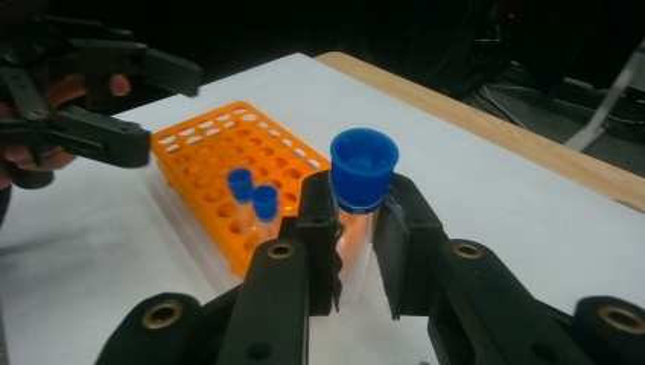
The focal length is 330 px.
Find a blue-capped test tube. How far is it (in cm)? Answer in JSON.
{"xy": [241, 177], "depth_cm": 20.7}
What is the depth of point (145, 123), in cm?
46.1
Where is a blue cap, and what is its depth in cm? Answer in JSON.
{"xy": [364, 148], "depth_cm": 7.6}
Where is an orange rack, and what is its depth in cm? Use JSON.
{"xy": [228, 139], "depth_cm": 35.4}
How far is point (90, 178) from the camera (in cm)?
37.9
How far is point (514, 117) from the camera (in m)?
1.60
